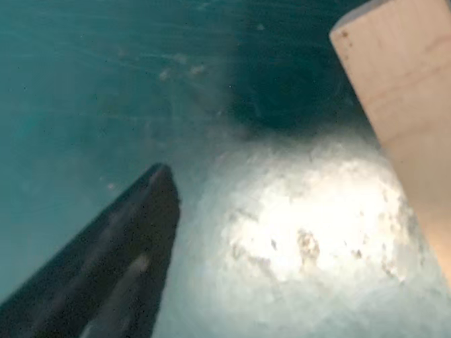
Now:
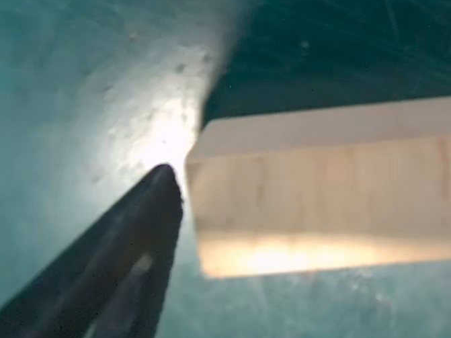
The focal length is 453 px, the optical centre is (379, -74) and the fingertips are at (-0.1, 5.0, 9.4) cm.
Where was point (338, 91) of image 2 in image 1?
[298, 64]
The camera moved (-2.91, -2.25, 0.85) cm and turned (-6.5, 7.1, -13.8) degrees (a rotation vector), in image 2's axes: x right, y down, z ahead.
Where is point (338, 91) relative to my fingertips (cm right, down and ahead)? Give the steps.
In image 1: (298, 64)
Lens distortion: small
Corrected for the turn = (298, 64) rotated by (6.5, -7.1, 13.8) degrees = (217, -16)
Shift in x = 217 - 338 = -121 px
Pixels from centre = 217 - 379 = -162 px
Depth = (focal length * move right - pixels from centre * move ahead) / shift = (453 * (-2.91) - (-162) * 0.85) / (-121) = (-1318.23 - (-137.7)) / (-121) = -1180.53 / (-121) = 9.8 cm
Right of the camera ≈ -0.9 cm
Down from the camera ≈ 3.3 cm
Offset = (right, down, depth) - fingertips = (-0.9, 3.3, 9.8) - (-0.1, 5.0, 9.4) = (-0.8, -1.7, 0.4) cm
Between the fingers? maybe
